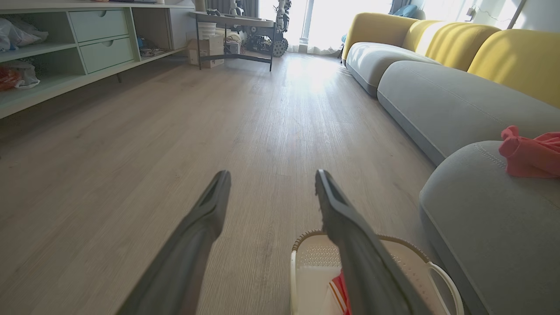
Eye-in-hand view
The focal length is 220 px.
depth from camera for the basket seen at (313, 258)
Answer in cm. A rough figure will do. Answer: 48
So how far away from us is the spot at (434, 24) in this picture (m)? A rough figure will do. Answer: 2.06
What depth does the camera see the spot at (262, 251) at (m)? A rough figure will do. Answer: 0.58
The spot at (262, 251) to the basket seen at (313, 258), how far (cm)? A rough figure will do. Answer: 16
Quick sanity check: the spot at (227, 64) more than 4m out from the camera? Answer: nope
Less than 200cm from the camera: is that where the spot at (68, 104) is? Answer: yep
